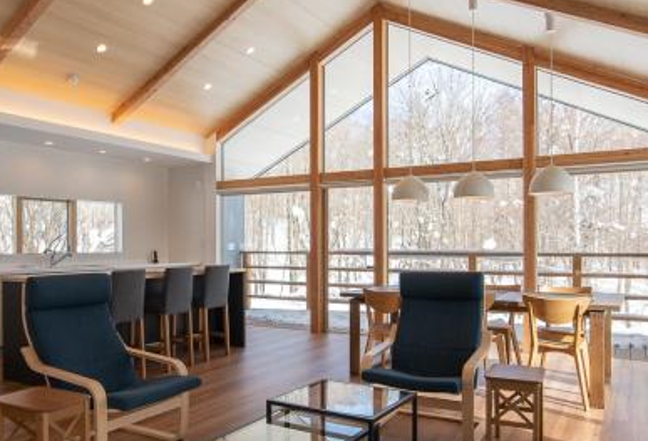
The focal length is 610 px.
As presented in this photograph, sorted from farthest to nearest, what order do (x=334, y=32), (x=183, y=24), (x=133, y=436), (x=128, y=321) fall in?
(x=334, y=32), (x=183, y=24), (x=128, y=321), (x=133, y=436)

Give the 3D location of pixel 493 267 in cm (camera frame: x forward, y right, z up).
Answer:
(779, 206, -60)

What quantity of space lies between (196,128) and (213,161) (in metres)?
0.58

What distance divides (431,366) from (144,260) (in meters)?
6.36

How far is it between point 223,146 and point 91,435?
6.96 metres

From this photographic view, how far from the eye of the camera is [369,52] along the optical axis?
28.1 ft

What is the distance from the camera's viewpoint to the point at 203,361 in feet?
20.2

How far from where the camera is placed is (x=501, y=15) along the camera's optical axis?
22.1ft

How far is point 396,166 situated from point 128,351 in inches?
204

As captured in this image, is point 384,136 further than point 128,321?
Yes

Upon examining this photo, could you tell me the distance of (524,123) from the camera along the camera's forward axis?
288 inches

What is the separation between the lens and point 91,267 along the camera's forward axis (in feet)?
26.3

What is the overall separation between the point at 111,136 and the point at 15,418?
18.3 feet

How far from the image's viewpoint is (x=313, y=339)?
766 cm

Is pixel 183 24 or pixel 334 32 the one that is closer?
pixel 183 24

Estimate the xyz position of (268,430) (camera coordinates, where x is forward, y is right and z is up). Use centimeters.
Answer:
(276, -26, -96)

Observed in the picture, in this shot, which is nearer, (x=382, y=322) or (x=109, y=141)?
(x=382, y=322)

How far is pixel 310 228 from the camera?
8.73 m

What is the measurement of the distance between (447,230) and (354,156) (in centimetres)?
162

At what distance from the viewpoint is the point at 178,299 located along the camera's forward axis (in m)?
5.94

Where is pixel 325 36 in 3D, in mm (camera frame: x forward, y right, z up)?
(8673, -15, 2544)

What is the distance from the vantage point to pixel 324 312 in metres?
8.42

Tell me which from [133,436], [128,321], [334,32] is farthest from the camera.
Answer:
[334,32]
